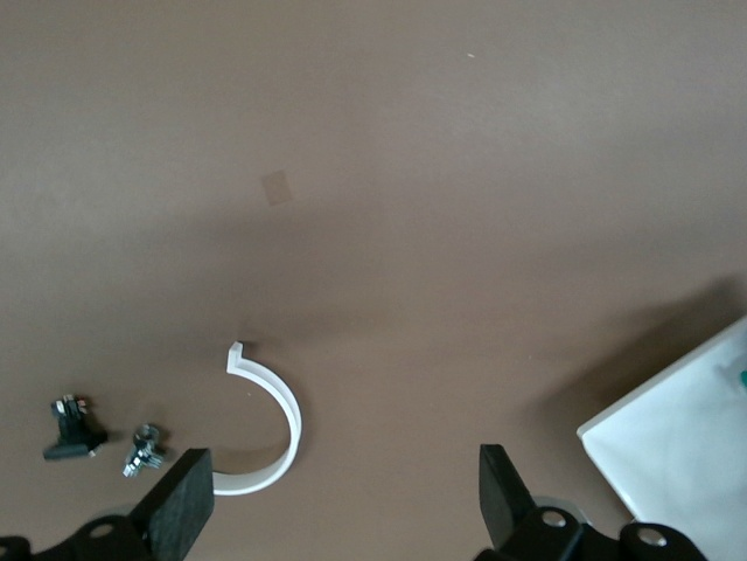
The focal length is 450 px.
Query: In image terms, is the metal nut @ x=142, y=450 left of the end effector? Answer in JSON.
Result: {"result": true}
Query: Estimate how much forward motion is left before the fingertips draw level with the metal nut @ x=142, y=450. Give it in inches. Answer in JSON.
Result: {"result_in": 13}
